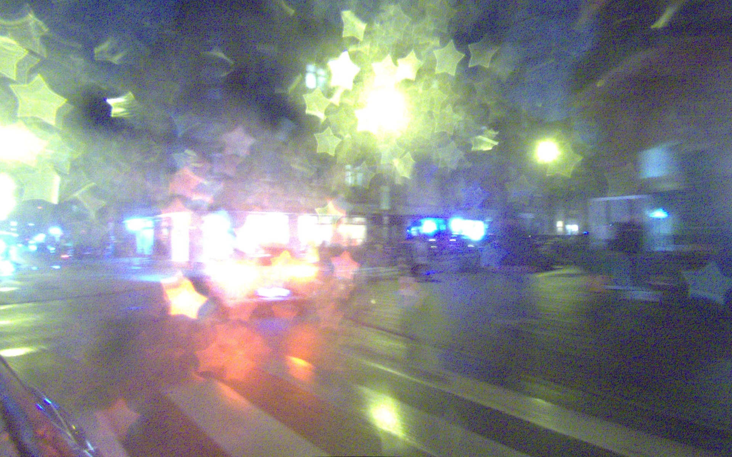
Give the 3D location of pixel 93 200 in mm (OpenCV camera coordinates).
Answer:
(-35277, -3360, 50202)

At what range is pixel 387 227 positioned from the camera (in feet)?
98.4

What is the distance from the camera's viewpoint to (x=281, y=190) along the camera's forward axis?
25.8 meters

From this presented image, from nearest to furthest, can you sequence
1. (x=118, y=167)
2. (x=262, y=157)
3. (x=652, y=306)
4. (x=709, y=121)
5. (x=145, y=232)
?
(x=709, y=121) → (x=652, y=306) → (x=262, y=157) → (x=145, y=232) → (x=118, y=167)

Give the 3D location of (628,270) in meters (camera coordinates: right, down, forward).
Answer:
(5.23, 0.82, 7.42)

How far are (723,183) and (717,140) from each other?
2.37 ft

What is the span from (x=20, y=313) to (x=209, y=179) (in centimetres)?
1709

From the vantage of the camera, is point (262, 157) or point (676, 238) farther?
point (262, 157)

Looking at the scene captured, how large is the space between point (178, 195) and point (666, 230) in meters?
25.9

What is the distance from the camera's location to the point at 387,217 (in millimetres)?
29931

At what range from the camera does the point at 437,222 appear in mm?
36145

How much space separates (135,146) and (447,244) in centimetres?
2884

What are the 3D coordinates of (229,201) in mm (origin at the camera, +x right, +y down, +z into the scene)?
(-8043, -1556, 23381)

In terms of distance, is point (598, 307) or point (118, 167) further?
point (118, 167)

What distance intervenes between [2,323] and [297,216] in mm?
18479

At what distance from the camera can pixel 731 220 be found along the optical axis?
509cm

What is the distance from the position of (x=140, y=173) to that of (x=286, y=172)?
1528 centimetres

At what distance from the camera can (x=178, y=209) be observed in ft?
84.5

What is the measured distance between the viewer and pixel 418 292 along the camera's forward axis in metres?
10.4

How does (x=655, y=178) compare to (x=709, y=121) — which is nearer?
(x=709, y=121)

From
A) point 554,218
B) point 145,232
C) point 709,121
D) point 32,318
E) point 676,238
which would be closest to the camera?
point 709,121

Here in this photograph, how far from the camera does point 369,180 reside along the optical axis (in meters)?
31.6

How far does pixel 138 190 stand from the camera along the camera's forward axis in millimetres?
34212
